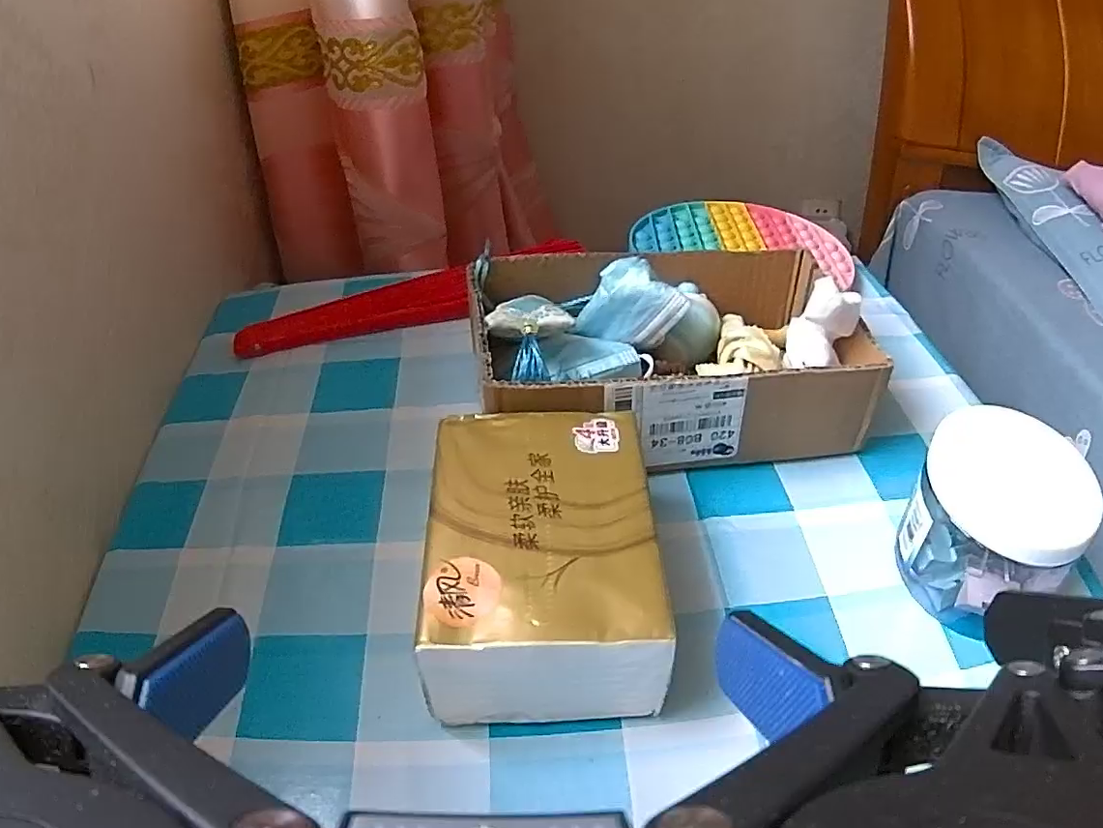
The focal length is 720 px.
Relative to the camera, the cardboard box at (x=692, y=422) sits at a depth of 360mm.
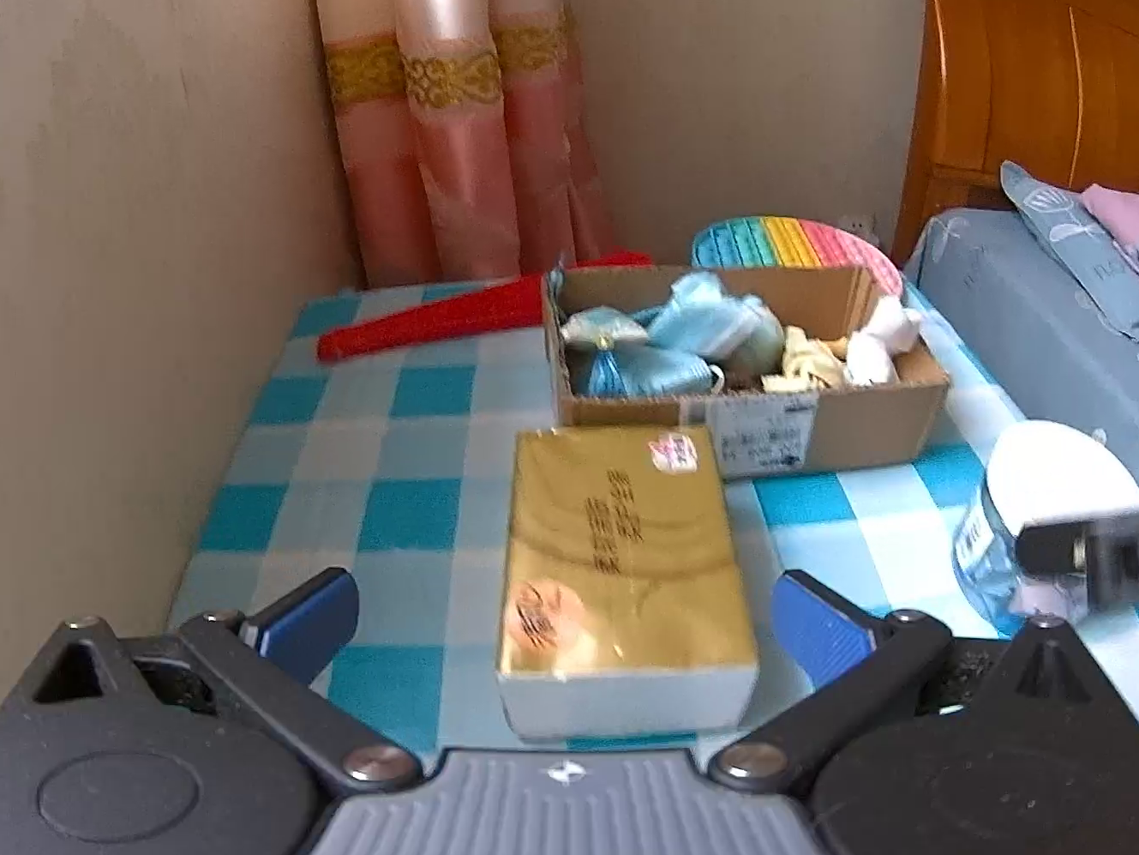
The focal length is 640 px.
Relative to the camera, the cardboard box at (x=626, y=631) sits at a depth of 220mm.
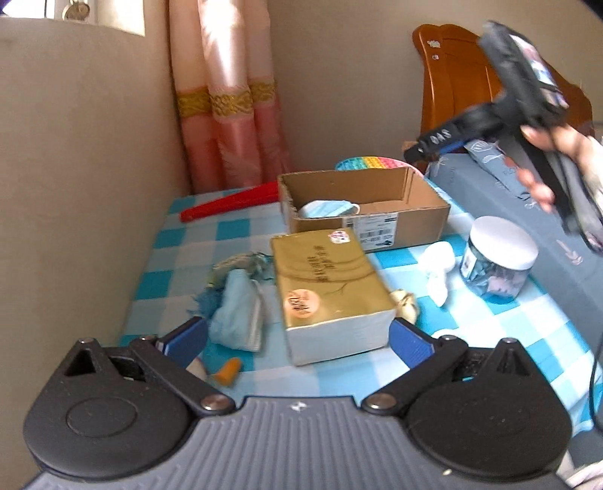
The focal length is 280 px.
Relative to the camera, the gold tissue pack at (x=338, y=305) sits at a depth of 229mm.
